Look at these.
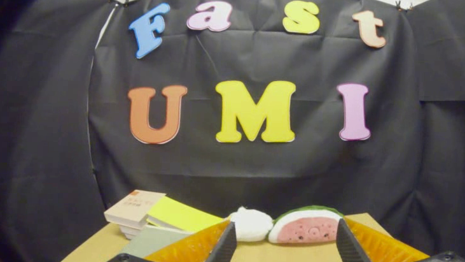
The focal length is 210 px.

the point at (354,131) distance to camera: 73 cm
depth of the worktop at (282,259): 46 cm
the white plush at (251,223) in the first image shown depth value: 59 cm
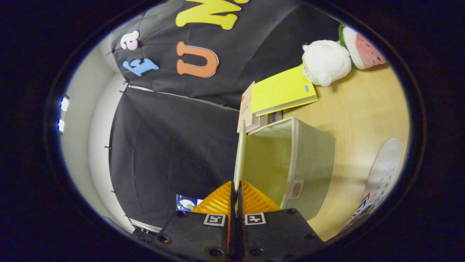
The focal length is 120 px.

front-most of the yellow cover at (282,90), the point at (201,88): The yellow cover at (282,90)
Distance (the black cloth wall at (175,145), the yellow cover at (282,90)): 87 cm
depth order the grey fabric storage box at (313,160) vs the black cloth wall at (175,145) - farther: The black cloth wall
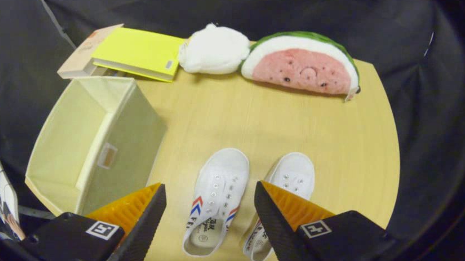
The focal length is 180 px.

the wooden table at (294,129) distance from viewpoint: 36 cm
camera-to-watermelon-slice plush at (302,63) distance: 32 cm
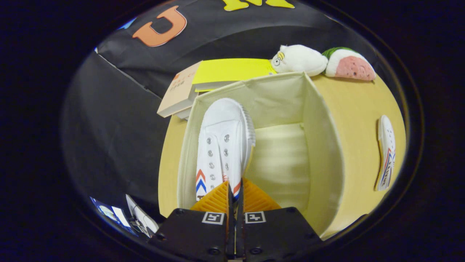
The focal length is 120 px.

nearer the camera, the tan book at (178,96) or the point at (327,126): The point at (327,126)
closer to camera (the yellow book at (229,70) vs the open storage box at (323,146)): The open storage box
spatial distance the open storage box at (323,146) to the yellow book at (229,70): 34 cm
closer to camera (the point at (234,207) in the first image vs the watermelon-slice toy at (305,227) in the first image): The watermelon-slice toy at (305,227) in the first image
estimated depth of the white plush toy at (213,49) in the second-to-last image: 36 cm
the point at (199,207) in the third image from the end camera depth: 8 cm
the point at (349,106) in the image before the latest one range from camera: 39 cm
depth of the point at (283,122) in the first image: 78 cm
